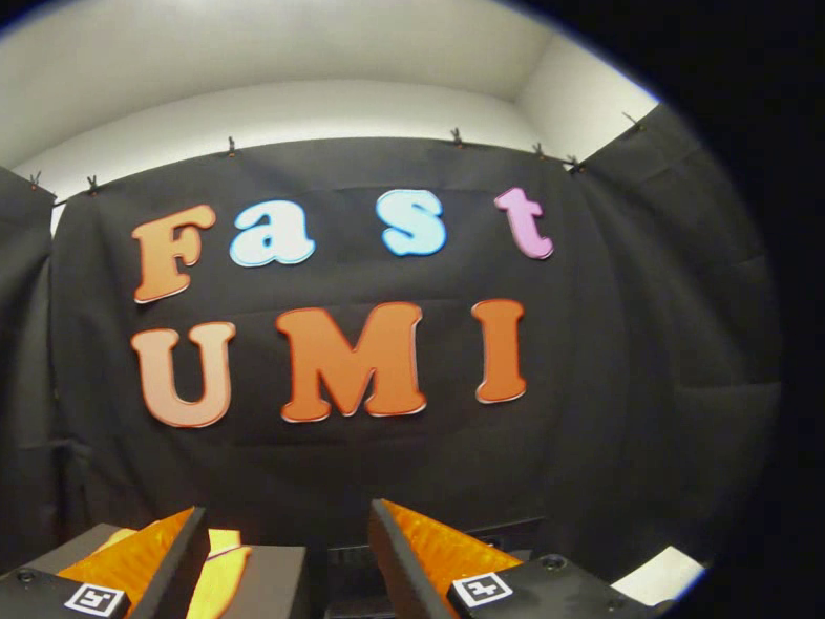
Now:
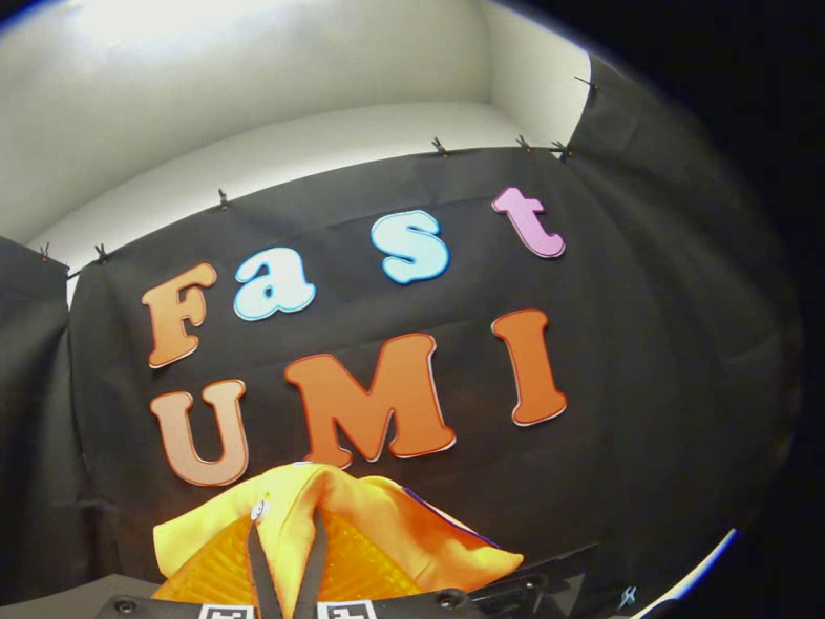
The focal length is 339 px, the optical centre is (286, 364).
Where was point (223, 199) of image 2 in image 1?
[231, 147]
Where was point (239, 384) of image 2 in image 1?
[229, 327]
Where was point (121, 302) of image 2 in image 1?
[109, 234]
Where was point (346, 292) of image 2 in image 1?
[344, 253]
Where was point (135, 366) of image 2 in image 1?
[119, 300]
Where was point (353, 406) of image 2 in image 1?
[337, 361]
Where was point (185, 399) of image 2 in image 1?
[170, 336]
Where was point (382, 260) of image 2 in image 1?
[383, 230]
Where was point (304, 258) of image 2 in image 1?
[308, 215]
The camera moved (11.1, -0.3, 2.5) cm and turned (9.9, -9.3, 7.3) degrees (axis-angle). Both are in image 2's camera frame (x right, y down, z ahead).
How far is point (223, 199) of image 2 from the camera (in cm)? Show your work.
In image 1: (231, 147)
Lens distortion: too large to triangulate
Estimated depth ≈ 109.0 cm
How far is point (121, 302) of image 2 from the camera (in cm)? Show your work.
In image 1: (109, 234)
Lens distortion: too large to triangulate
Estimated depth ≈ 108.5 cm
